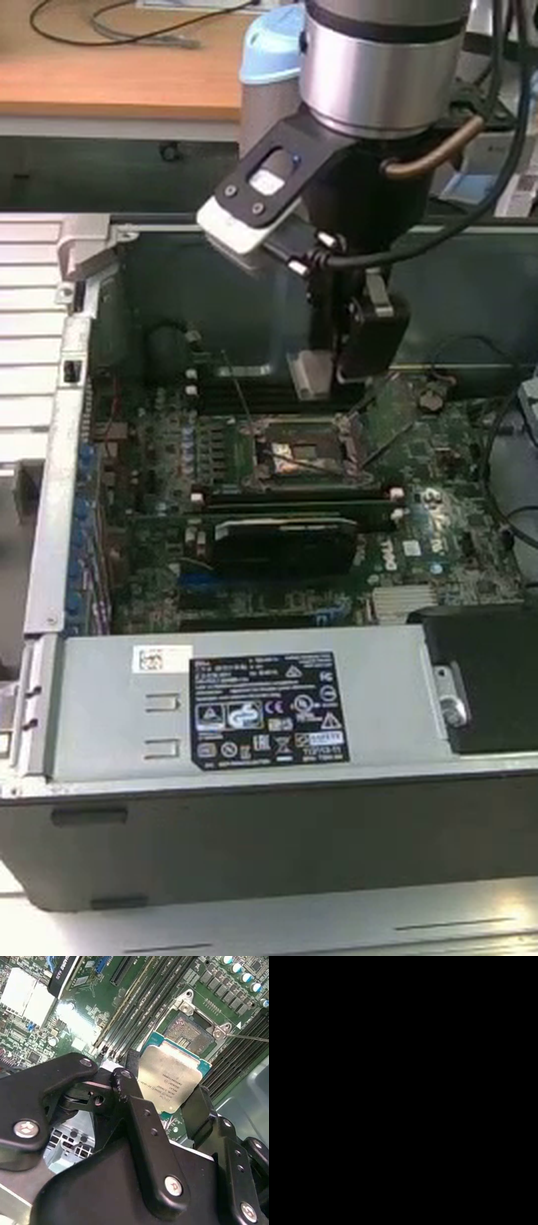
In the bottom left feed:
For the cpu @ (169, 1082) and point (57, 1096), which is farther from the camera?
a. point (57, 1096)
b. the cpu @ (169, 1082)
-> b
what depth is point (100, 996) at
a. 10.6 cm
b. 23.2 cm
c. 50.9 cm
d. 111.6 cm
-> b
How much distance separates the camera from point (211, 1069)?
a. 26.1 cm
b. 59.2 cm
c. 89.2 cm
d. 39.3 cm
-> a
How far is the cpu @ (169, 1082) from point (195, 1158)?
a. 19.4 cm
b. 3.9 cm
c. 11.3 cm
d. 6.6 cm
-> d
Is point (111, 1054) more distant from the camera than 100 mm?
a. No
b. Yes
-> b
